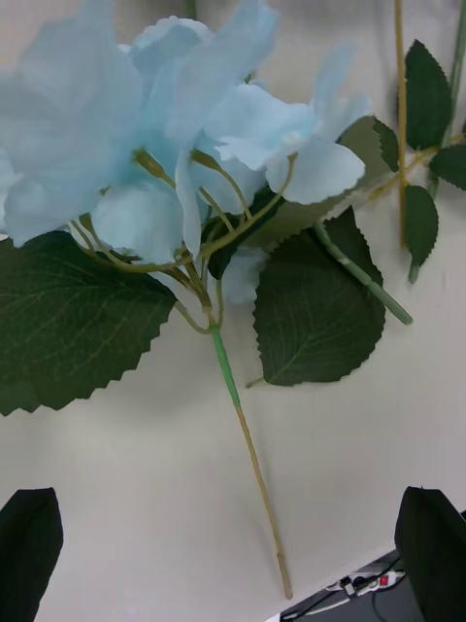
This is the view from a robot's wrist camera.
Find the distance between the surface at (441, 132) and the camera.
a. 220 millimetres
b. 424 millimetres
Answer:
a
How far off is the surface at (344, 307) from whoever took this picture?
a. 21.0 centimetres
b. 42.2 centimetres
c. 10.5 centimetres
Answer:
a
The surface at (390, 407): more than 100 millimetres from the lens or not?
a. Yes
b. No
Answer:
a
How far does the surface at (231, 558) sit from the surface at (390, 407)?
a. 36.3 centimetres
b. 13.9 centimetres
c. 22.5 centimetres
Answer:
b
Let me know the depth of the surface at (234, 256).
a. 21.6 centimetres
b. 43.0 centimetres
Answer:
a
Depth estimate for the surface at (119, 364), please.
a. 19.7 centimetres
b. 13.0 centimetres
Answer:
b
